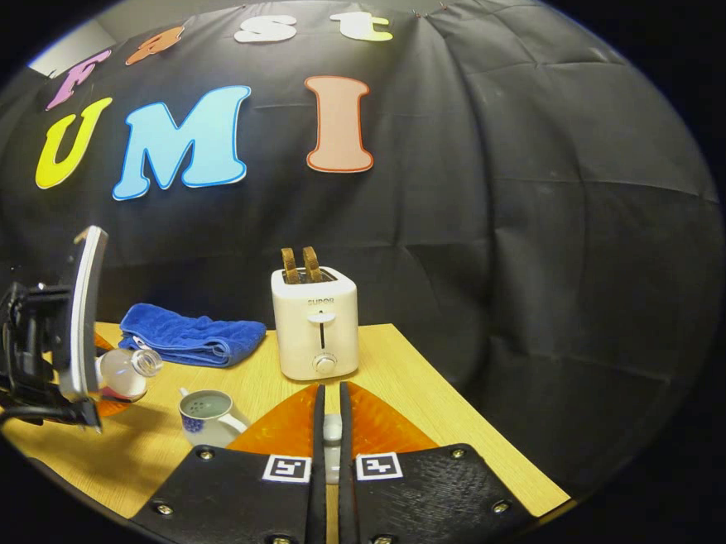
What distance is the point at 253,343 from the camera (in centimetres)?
45.2

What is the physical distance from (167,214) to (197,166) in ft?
0.455

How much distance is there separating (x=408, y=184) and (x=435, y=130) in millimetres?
188

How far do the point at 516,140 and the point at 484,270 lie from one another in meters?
0.337

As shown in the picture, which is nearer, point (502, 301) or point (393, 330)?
point (502, 301)

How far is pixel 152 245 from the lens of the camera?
1.479ft

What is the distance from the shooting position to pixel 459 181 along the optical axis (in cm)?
55.3

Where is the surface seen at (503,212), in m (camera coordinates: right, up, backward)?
(0.299, 0.137, -0.486)

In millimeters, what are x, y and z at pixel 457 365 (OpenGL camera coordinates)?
(237, -258, -581)

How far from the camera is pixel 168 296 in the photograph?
0.486 meters

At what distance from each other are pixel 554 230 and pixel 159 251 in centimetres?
81.8

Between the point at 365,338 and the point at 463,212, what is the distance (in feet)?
1.255

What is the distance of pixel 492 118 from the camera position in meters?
0.468

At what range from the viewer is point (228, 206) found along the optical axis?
492 millimetres

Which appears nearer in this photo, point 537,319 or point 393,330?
point 537,319

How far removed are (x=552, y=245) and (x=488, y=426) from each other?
14.54 inches

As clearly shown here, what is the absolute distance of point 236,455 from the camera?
0.055 metres

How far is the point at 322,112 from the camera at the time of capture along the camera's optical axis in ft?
1.692

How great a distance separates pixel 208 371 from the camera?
35.6 centimetres

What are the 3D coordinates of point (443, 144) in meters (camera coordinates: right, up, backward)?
(0.208, 0.353, -0.560)

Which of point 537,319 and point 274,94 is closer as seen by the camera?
point 537,319
